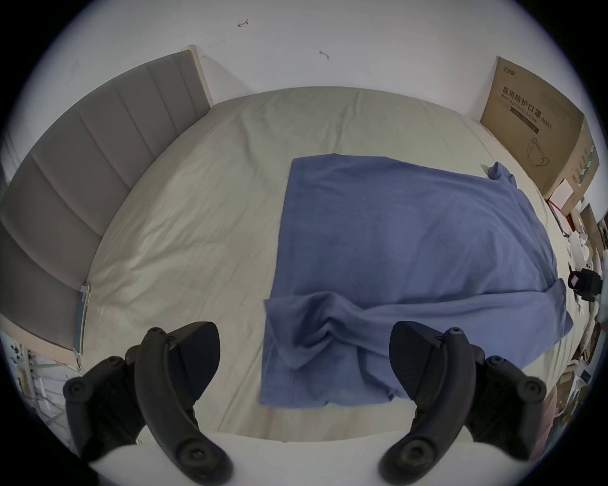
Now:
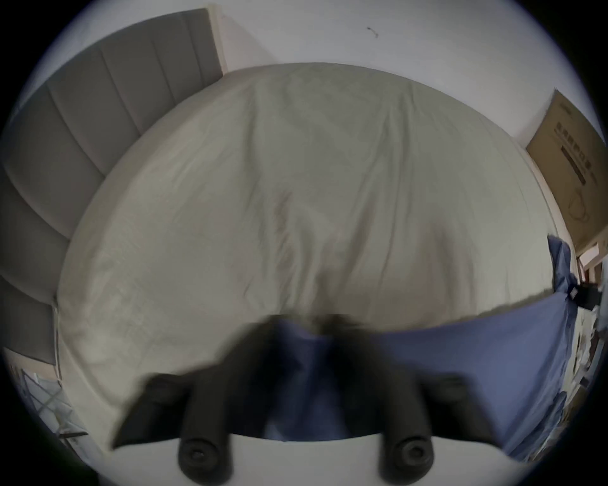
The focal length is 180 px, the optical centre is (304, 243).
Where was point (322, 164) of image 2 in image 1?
[289, 157]
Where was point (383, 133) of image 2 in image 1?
[324, 136]
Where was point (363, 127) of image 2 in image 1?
[312, 135]
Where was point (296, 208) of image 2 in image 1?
[277, 176]
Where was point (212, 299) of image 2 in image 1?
[241, 217]
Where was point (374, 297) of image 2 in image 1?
[317, 202]
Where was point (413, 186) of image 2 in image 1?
[339, 158]
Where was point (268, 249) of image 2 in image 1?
[266, 193]
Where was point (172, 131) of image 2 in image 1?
[188, 152]
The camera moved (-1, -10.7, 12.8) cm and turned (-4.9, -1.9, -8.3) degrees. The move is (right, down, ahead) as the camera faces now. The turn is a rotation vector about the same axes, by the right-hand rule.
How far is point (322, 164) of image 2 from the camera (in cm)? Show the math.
Same point in image 1: (289, 157)
Lens distortion: too large to triangulate
Depth ≈ 15.7 cm
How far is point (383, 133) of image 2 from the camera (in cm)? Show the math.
Same point in image 1: (324, 136)
Lens distortion: too large to triangulate
Depth ≈ 18.4 cm
